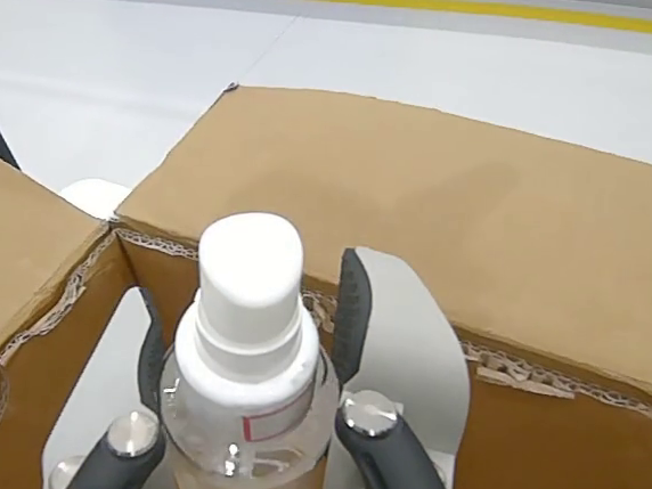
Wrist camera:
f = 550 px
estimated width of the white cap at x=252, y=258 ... 1.6 cm
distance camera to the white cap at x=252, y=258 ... 8.4 cm
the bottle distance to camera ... 9.3 cm
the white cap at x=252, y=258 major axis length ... 2.8 cm
